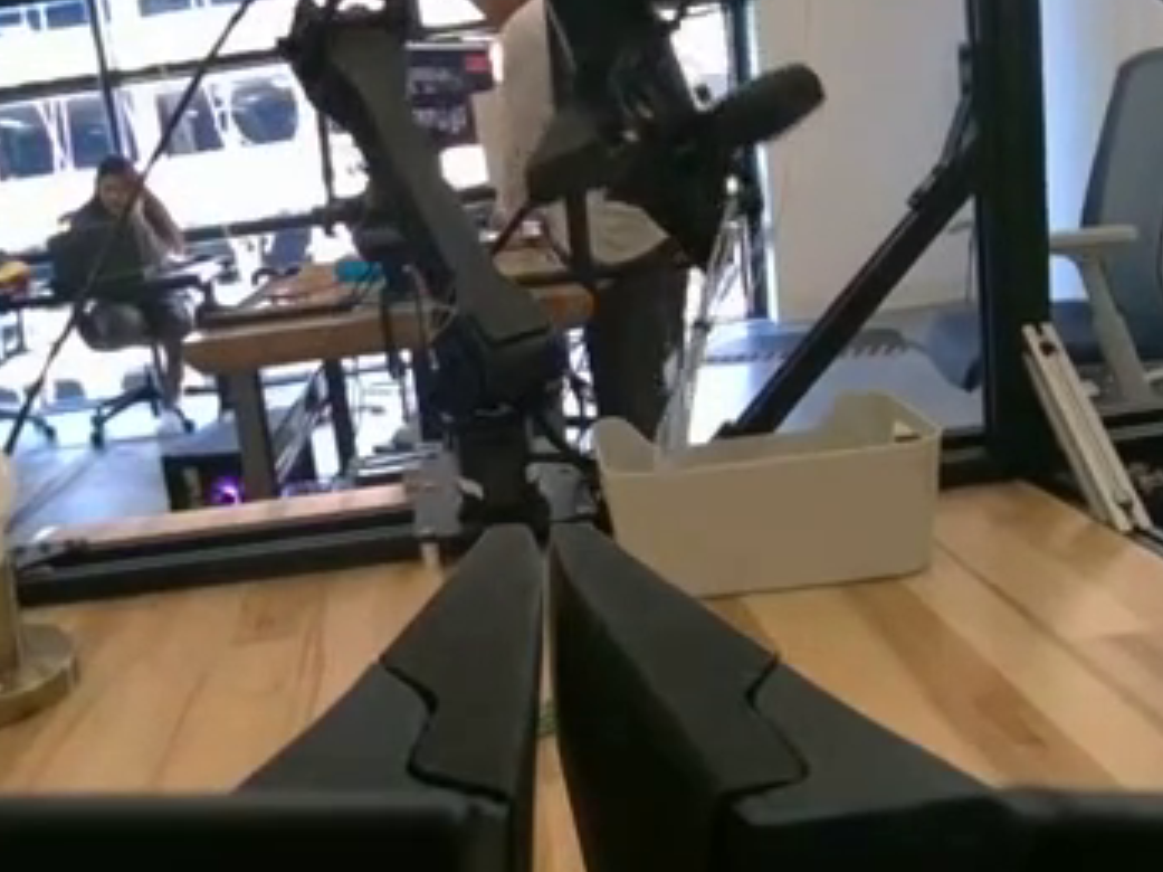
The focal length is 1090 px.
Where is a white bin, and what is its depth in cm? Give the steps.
Location: (792, 511)
Endpoints: (611, 514), (937, 479)
Apparent span = sqrt((937 - 611)**2 + (514 - 479)**2) = 328 px
Real span ~ 18.4 cm
Depth = focal length * real span / apparent span = 1090 * 18.4 / 328 = 61.1 cm
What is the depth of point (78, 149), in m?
4.264
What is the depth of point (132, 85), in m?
4.258
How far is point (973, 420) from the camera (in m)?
0.828
